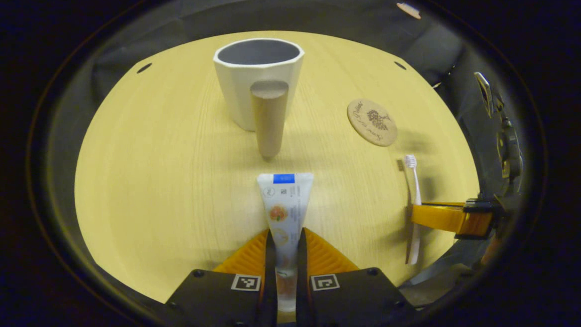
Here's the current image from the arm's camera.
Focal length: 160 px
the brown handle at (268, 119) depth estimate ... 10.0 cm
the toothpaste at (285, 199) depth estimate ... 14.5 cm
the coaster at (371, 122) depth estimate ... 21.0 cm
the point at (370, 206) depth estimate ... 16.8 cm
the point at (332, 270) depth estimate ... 7.6 cm
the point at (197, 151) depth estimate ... 16.4 cm
